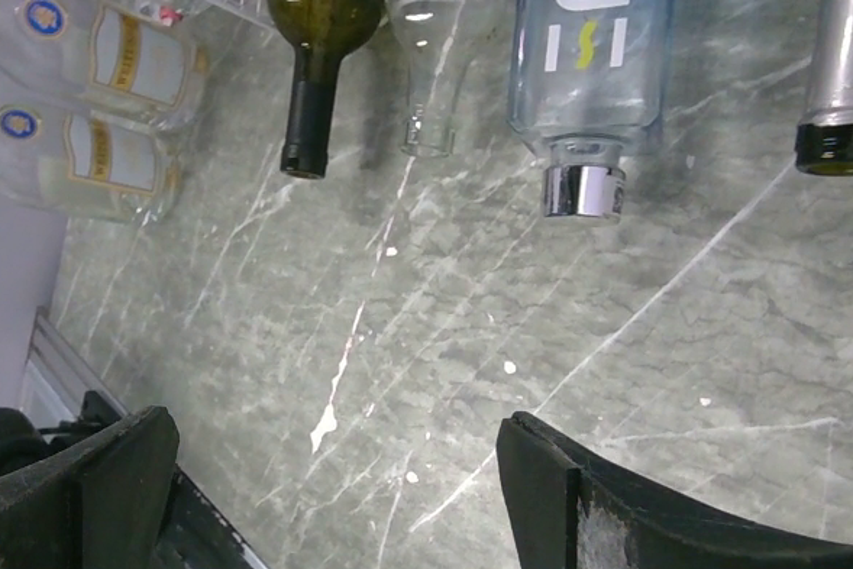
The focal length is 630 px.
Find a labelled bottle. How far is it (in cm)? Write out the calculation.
Location: (590, 51)
Edges: (510, 102), (661, 114)
Apparent size = sqrt((661 - 510)^2 + (114 - 102)^2) = 151 px
True size: about 5.9 cm
Depth = focal length * true size / apparent size = 630 * 5.9 / 151 = 24.6 cm
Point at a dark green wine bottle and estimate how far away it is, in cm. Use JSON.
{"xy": [312, 32], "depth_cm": 37.3}
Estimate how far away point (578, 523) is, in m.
0.095
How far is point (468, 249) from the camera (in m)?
0.362
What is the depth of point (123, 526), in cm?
11.7
